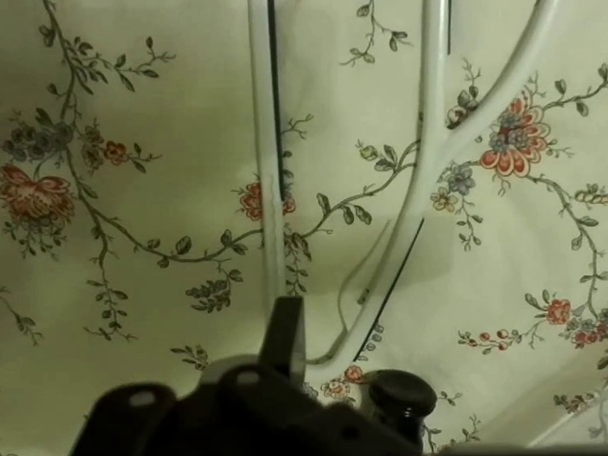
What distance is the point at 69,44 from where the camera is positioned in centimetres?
27.2

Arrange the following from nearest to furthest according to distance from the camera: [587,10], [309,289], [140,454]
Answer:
1. [140,454]
2. [587,10]
3. [309,289]

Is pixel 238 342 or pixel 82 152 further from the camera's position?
pixel 238 342

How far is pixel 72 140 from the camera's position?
0.28 m

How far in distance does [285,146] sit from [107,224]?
0.308 feet

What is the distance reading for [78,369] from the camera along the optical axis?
12.79 inches

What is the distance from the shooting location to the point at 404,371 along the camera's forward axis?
0.32 metres

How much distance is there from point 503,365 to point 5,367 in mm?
266

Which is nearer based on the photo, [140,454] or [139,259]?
[140,454]

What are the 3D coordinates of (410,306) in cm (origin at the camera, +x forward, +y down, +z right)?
(30.6, 4.1, 5.6)

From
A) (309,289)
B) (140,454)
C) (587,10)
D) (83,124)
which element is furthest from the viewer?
(309,289)

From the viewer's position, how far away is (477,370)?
0.32 m

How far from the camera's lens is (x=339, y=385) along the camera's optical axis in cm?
32.9

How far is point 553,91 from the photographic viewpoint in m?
0.26

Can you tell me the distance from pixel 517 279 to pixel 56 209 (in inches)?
9.05

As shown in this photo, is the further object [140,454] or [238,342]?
[238,342]

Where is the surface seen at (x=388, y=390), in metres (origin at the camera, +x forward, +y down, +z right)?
(0.309, 0.086, 0.045)

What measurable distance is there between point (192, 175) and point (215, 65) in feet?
0.17

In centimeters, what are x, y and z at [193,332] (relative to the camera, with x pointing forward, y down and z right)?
(31.5, 5.5, -5.7)

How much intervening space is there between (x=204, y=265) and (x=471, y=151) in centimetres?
14.2

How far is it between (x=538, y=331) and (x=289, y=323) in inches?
8.32

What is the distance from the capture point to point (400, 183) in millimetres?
281

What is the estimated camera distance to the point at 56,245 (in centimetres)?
30.1
